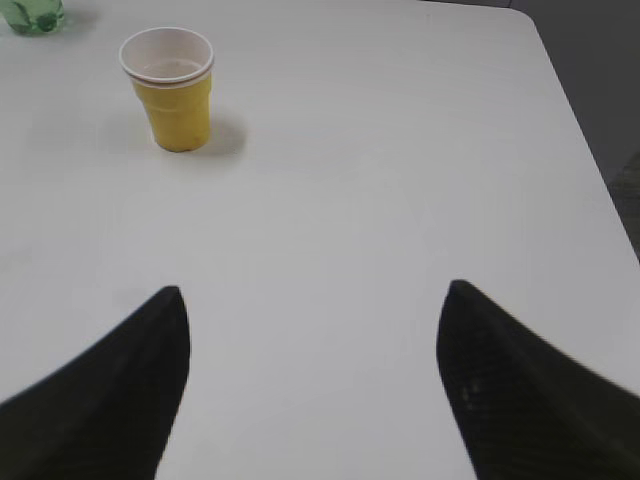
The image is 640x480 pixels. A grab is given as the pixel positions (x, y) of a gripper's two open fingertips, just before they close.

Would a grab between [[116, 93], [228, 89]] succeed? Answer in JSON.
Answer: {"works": true}

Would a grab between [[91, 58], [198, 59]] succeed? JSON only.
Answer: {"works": false, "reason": "finger_hits_object"}

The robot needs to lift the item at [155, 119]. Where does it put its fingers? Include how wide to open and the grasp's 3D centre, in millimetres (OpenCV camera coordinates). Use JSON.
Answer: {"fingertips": [[115, 92], [228, 78]], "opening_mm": 90, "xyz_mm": [-121, -112, 403]}

